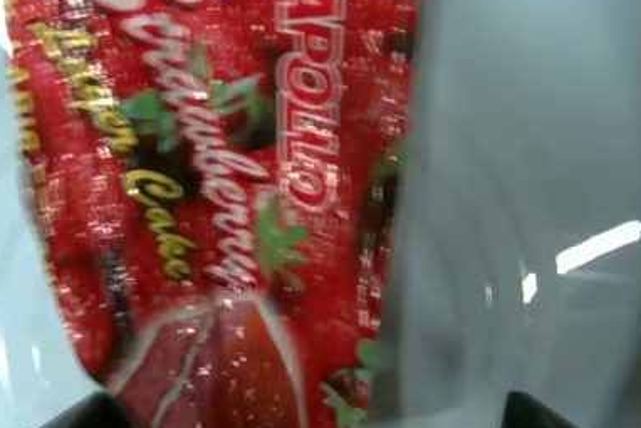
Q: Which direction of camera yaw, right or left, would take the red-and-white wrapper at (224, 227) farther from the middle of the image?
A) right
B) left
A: A) right
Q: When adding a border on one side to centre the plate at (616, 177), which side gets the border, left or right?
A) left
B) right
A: B) right
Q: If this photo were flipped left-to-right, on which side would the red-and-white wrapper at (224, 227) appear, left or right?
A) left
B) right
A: B) right
